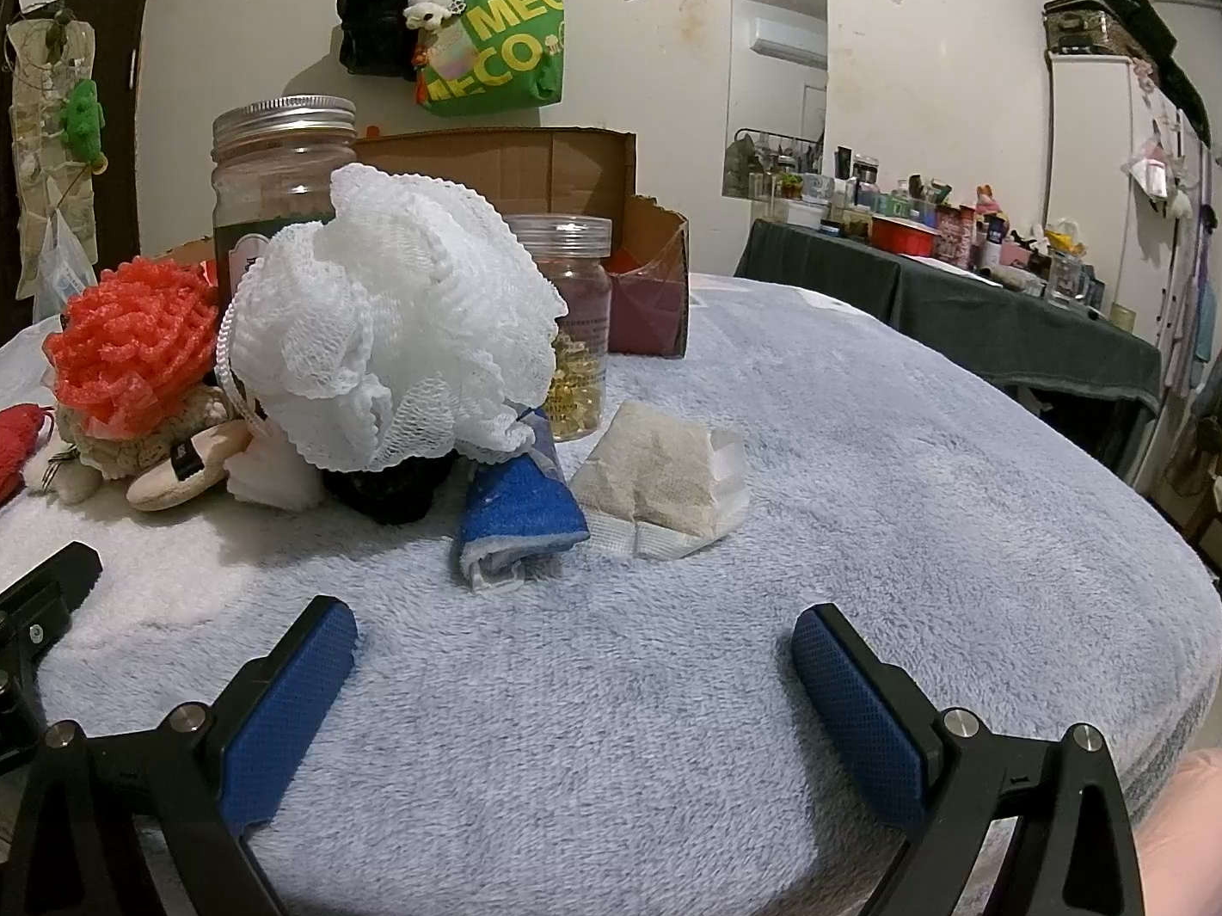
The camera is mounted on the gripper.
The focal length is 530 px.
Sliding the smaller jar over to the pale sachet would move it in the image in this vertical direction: down.
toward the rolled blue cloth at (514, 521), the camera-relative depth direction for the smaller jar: closer
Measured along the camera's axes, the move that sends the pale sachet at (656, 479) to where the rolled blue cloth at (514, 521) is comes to 36 mm to the left, 9 mm down and 24 mm back.
